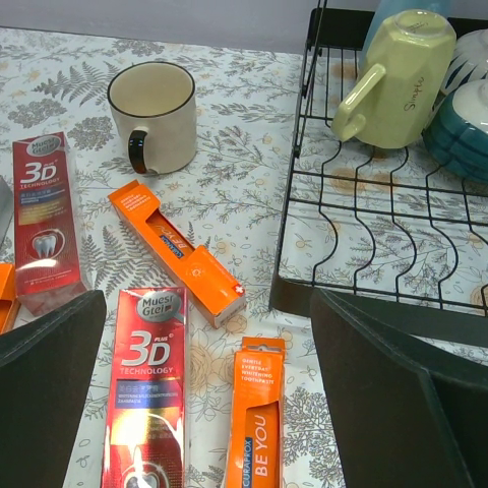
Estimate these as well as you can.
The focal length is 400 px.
After a vertical flip of this frame, where would the cream mug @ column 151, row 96 appear: left or right? Answer in JSON. Answer: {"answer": "left"}
Dragging the cream mug to the left in the image: away from the centre or toward the centre? Answer in JSON. Answer: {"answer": "away from the centre"}
